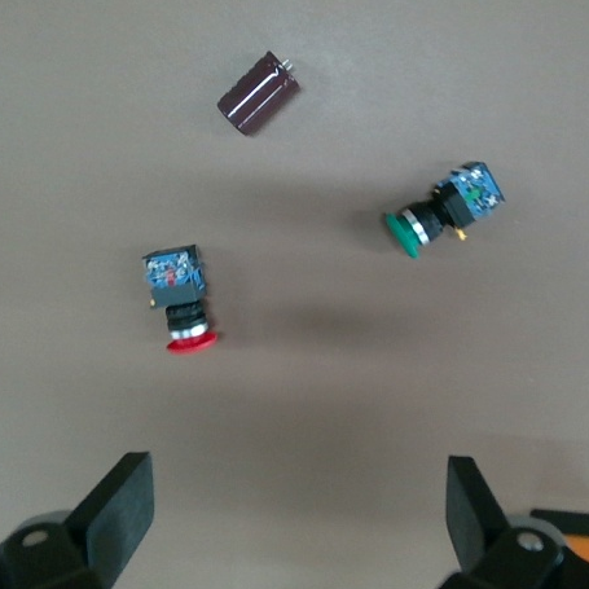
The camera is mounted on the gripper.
Exceeds 1.4 cm in width: the small dark cylinder near [259, 91]? Return a boolean. -> true
Estimate depth: the green button near [444, 210]. Measure in centimeters. Leave out the unit. -> 35.6
What's the camera's distance to the red button near [176, 302] in centimeters? Leave out the unit. -> 37.0
Next: overall length of the small dark cylinder near [259, 91]. Measure in centimeters. Leave out the unit. -> 5.6
